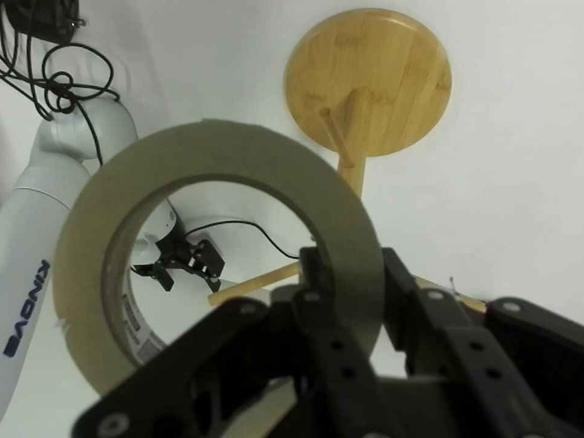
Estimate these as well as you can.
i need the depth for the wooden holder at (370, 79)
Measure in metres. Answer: Estimated at 0.441m.
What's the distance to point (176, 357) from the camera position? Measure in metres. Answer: Point (176, 357) sits about 0.099m away.
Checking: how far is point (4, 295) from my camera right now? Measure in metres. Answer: I'd say 0.400m.
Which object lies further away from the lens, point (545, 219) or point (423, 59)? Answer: Point (545, 219) sits farther back.
